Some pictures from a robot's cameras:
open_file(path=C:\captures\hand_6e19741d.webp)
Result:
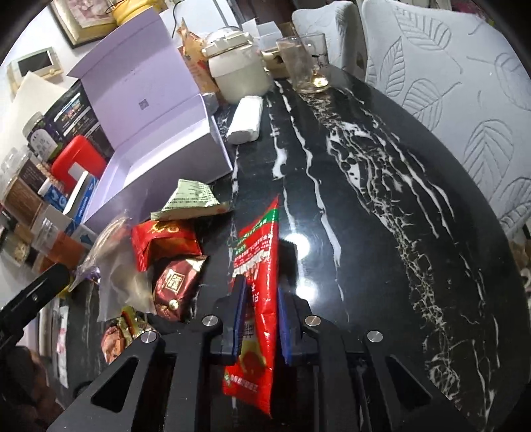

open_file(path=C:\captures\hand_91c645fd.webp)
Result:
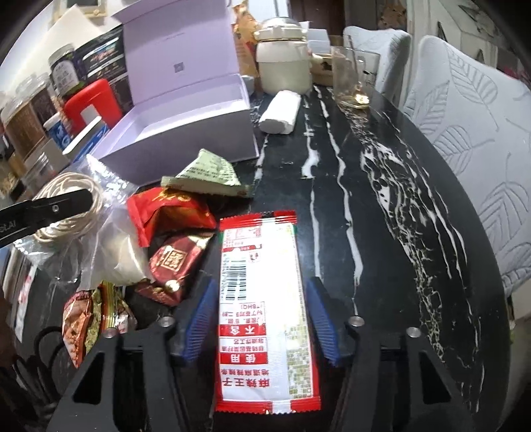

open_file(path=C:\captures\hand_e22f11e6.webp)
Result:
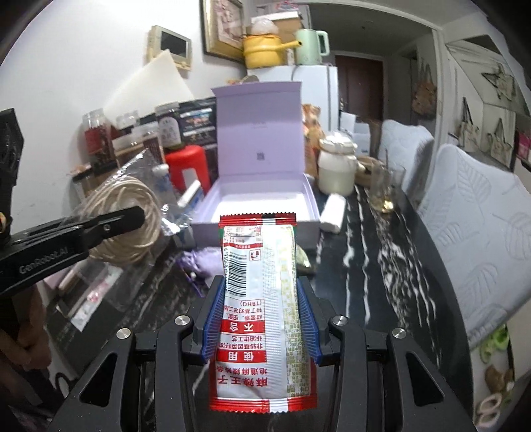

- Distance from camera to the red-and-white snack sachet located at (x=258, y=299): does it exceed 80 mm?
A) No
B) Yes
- B) Yes
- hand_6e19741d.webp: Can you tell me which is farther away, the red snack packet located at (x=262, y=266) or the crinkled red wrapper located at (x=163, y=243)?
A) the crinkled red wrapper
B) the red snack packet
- A) the crinkled red wrapper
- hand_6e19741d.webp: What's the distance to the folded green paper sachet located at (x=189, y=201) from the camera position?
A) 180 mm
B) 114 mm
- A) 180 mm
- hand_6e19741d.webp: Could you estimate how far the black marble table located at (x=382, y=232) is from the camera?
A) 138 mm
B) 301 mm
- A) 138 mm
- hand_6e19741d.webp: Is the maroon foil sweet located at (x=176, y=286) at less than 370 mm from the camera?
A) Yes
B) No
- A) Yes
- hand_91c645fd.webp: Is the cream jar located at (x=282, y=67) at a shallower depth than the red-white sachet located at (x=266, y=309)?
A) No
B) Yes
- A) No
